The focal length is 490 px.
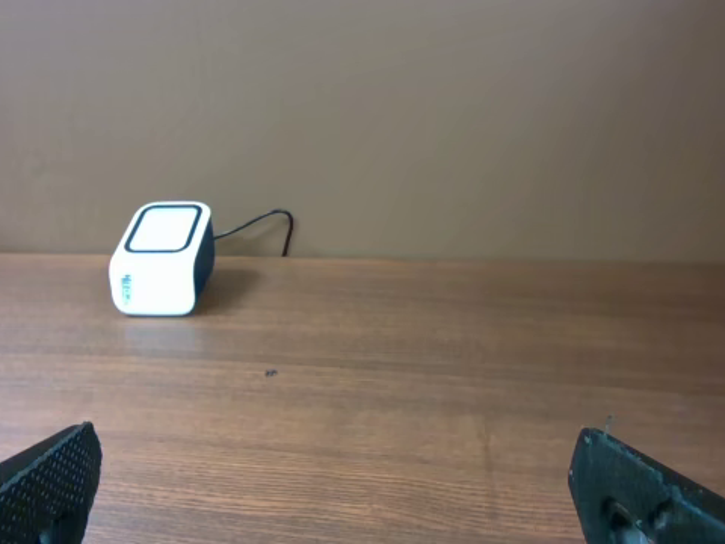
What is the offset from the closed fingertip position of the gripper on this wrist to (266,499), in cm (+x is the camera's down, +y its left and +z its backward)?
(10.7, 5.4, -20.7)

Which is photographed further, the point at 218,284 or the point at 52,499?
the point at 218,284

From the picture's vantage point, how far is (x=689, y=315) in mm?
507

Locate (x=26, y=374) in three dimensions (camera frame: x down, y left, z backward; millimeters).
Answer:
(90, 296, -412)

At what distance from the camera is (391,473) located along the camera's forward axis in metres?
0.322

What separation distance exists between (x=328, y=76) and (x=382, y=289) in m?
0.246

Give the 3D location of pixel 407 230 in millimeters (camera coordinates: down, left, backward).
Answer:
(-52, -55, -622)

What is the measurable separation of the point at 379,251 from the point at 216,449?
0.357 m

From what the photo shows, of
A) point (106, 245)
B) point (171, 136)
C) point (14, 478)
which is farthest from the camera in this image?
point (106, 245)

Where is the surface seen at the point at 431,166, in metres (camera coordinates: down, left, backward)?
(-0.124, -0.080, -0.584)

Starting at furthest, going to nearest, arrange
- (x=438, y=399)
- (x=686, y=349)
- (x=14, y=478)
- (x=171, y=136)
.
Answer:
(x=171, y=136) → (x=686, y=349) → (x=438, y=399) → (x=14, y=478)

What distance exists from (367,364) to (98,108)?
45.0cm

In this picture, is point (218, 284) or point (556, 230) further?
point (556, 230)

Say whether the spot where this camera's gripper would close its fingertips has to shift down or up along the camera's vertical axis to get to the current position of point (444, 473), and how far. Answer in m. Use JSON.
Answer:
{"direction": "down", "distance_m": 0.097}

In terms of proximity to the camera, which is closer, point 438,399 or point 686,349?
point 438,399

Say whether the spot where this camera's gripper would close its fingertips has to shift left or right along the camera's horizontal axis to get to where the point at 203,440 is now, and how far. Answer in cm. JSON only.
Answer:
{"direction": "left", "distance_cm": 10.9}

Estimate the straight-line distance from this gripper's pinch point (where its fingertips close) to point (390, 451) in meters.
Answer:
0.261

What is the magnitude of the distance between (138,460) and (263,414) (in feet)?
0.301

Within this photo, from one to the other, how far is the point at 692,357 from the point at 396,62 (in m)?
0.404

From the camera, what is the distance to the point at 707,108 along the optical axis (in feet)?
1.772

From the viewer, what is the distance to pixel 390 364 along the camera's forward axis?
0.430 m

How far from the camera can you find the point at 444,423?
1.197 feet

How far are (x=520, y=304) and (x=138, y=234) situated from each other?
41.4cm

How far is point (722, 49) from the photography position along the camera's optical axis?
51.4cm

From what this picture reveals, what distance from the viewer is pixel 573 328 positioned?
1.583ft

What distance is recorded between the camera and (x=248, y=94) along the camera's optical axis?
55.7 cm

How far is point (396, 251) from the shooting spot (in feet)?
2.087
